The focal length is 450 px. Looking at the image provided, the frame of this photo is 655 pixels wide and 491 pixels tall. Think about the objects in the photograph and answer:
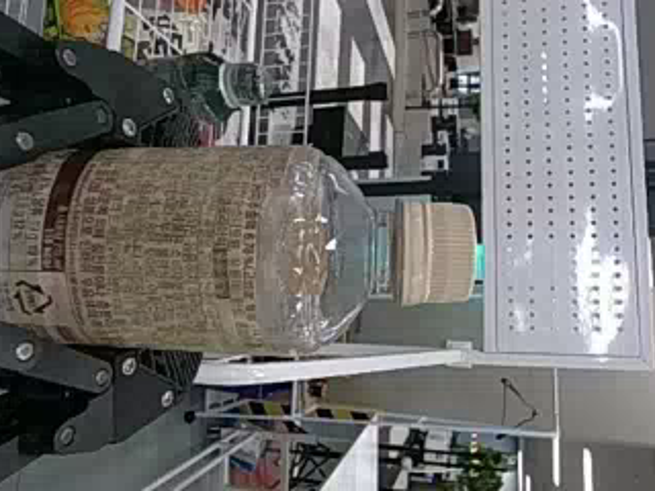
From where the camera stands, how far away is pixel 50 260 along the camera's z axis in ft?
0.377

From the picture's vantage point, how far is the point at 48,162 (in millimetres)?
119

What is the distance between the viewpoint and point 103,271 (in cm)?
11.3

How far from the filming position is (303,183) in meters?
0.113

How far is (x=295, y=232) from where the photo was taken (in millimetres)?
111

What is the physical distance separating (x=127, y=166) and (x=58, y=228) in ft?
0.072

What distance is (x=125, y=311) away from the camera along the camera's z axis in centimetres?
11.5

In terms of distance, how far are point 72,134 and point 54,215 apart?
0.068 ft

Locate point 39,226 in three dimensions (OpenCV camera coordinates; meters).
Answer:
(-0.070, -0.005, 0.115)

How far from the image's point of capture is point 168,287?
111 mm

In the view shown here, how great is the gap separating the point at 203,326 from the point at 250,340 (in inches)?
0.47

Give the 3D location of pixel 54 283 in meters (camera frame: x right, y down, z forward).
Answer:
(-0.067, 0.009, 0.116)

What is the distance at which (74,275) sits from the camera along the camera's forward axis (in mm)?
114

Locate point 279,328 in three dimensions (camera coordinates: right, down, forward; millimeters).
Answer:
(-12, 21, 113)

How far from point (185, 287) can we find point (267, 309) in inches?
0.79

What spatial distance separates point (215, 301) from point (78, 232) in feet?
0.124

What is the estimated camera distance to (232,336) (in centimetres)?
11.4
